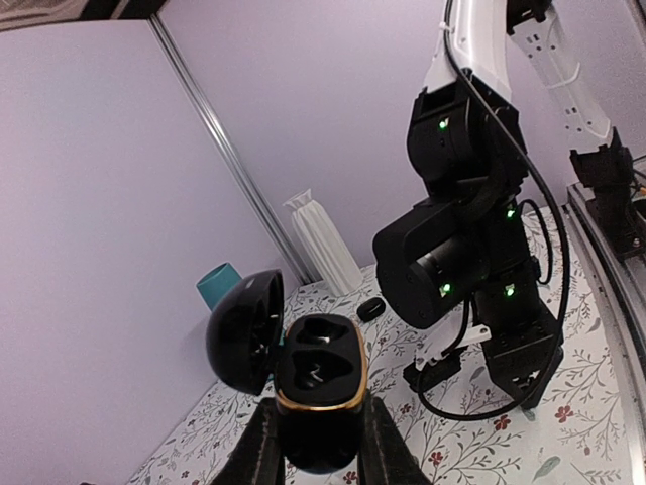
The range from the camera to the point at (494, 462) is 23.8cm.
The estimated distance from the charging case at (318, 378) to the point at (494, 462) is 27.6cm.
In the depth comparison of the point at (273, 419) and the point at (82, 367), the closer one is the point at (273, 419).
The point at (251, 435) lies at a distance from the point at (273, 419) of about 0.8cm.
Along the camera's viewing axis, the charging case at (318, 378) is 8.3cm out.
